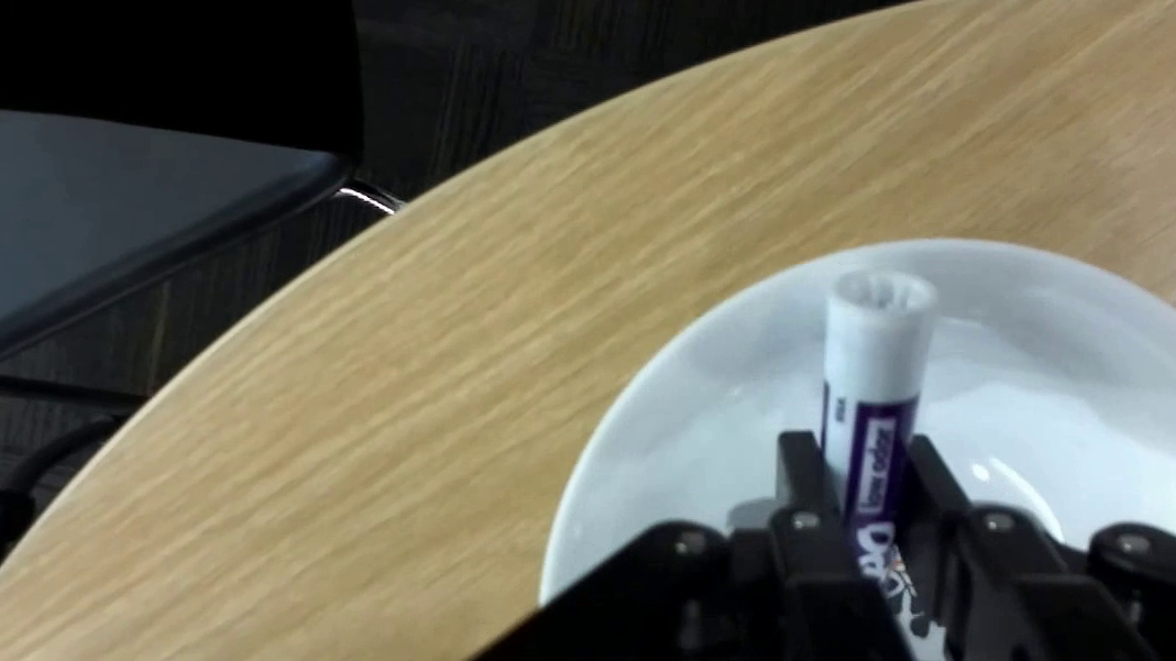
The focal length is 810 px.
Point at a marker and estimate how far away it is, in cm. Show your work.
Location: (878, 300)
Edges: (823, 419), (912, 431)
Apparent size = sqrt((912 - 823)**2 + (431 - 419)**2) = 90 px
Actual size ~ 1.6 cm
Distance = focal length * actual size / apparent size = 810 * 1.6 / 90 = 14.4 cm
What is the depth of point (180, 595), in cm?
23.4
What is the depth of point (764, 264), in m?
0.214
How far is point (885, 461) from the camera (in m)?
0.149
